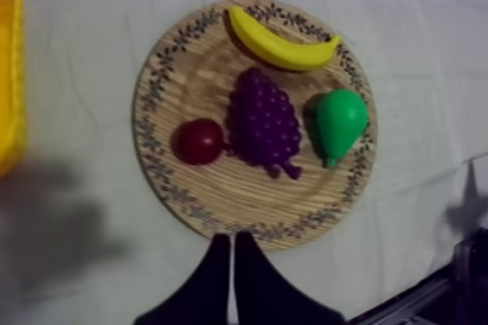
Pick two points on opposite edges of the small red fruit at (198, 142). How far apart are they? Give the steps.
True size ≈ 4.8 cm
Endpoints: (193, 121), (204, 164)
Apparent size = sqrt((204 - 193)^2 + (164 - 121)^2) = 44 px
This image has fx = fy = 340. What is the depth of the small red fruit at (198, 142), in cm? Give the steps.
Depth = focal length * true size / apparent size = 340 * 4.8 / 44 = 37.1 cm
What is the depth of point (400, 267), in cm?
45.9
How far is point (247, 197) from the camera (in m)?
0.398
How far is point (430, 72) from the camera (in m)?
0.504
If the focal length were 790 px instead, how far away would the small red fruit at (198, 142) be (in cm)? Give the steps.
Depth = focal length * true size / apparent size = 790 * 4.8 / 44 = 86.2 cm
